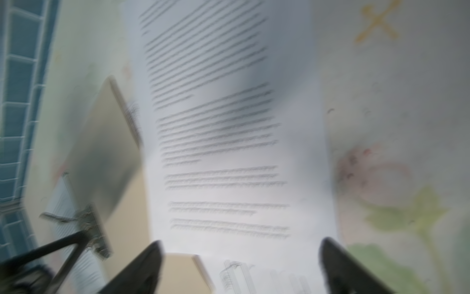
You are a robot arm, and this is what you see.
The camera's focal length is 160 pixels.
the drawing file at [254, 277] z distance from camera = 16.1 centimetres
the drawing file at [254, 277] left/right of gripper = Right
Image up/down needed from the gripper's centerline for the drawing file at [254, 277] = Down
